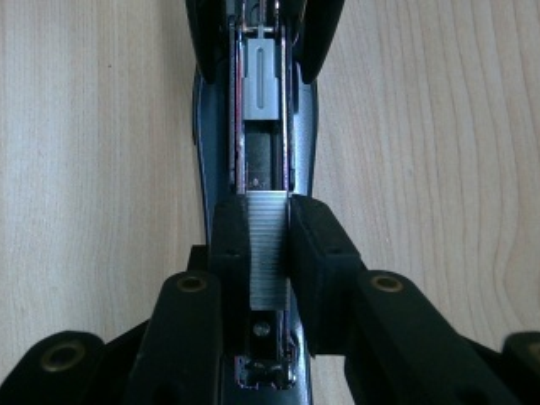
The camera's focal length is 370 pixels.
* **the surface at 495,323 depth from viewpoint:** 16.5 centimeters
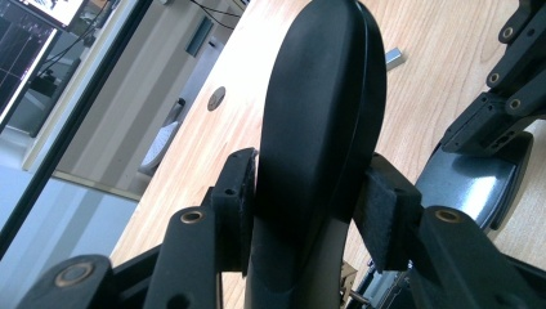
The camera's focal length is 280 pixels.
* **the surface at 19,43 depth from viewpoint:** 132.9 centimeters
